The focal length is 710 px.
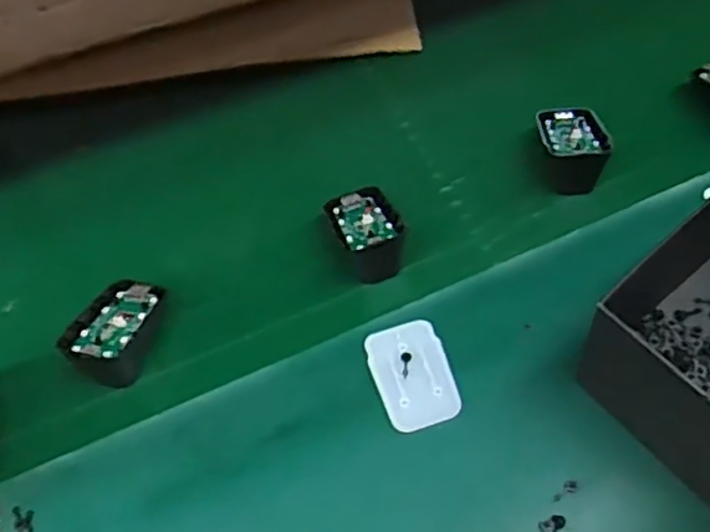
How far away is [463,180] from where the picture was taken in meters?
0.52

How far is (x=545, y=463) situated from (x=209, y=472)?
194 millimetres

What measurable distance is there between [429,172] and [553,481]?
0.805 feet

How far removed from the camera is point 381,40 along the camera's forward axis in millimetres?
616

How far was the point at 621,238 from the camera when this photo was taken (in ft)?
1.50

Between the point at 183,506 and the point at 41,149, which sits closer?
the point at 183,506

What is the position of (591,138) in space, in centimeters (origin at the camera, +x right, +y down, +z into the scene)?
(16.9, -9.1, 49.6)

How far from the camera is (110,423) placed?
45.0cm

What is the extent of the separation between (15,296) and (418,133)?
314 millimetres

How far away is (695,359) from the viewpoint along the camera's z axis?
40.8 centimetres

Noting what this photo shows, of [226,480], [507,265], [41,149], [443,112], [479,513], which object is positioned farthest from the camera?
[41,149]

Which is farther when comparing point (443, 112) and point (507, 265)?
point (443, 112)

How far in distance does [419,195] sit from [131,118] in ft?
0.90

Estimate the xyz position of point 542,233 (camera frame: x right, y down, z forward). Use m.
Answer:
(0.132, -0.023, 0.490)

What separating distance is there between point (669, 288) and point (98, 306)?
14.35 inches

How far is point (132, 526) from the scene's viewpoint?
1.332 feet

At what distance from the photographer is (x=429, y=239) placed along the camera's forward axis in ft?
1.60

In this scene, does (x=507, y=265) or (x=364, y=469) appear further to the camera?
(x=507, y=265)

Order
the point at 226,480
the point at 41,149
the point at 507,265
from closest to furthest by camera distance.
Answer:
the point at 226,480 → the point at 507,265 → the point at 41,149

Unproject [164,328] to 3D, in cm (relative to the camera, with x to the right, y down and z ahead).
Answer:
(-12.8, 4.2, 48.6)

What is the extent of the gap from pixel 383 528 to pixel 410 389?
0.262 ft

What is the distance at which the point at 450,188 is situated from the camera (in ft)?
1.71

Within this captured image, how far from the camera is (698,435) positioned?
0.36 metres
